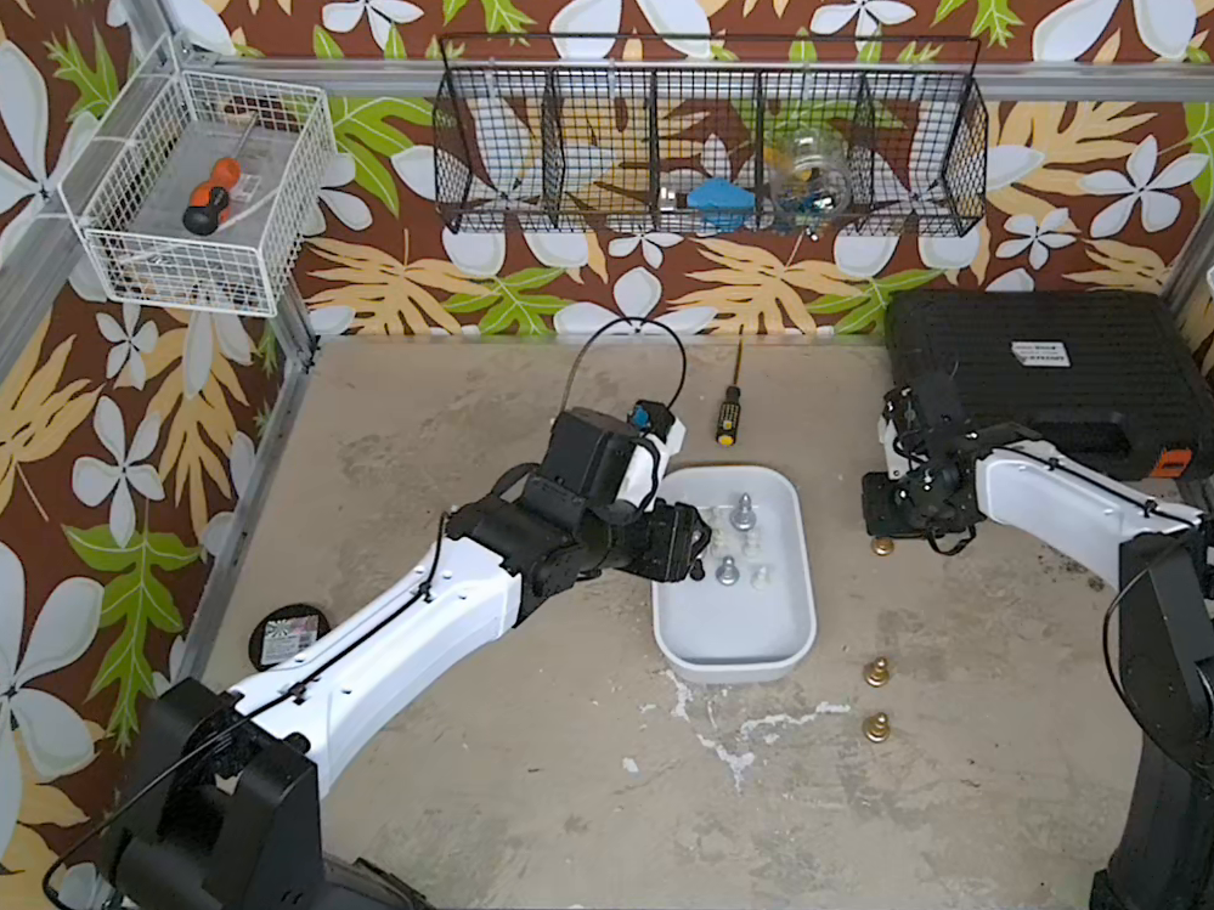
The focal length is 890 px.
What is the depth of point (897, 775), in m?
0.869
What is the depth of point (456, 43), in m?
0.940
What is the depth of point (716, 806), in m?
0.849
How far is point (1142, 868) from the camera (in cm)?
63.4
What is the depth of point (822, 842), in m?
0.832
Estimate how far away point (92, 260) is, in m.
0.775
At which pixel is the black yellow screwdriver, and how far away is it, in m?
(728, 433), 1.112 m
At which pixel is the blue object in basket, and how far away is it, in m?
(722, 203), 0.975 m
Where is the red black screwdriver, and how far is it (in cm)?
(208, 201), 80.7 cm
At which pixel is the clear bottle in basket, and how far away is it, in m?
(811, 159), 0.932 m
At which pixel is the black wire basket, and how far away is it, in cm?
(607, 135), 99.5 cm
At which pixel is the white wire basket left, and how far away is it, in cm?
(196, 192), 81.7 cm
